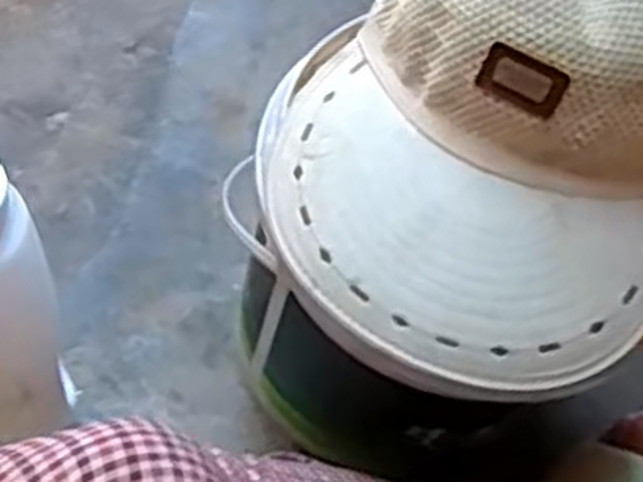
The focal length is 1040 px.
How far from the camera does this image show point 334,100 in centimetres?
62.2

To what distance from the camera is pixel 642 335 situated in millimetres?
593

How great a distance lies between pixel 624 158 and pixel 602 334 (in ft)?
0.316

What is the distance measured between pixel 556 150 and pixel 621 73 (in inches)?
2.09

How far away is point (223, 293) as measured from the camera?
34.08 inches

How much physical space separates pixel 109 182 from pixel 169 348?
162mm

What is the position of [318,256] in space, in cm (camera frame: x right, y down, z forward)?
(-0.3, 0.8, 58.3)

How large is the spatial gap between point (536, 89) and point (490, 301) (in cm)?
11.3

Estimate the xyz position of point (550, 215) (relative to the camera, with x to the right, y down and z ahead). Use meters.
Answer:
(0.120, -0.015, 0.583)

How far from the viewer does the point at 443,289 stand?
1.875 ft

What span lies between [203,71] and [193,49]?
30 millimetres

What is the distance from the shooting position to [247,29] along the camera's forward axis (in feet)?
3.300

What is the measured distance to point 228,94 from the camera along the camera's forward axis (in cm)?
96.1

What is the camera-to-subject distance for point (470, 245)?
22.73 inches

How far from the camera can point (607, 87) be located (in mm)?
554

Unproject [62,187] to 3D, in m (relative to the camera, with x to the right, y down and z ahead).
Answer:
(-0.226, -0.046, 0.897)

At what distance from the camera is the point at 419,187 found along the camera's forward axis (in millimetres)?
588
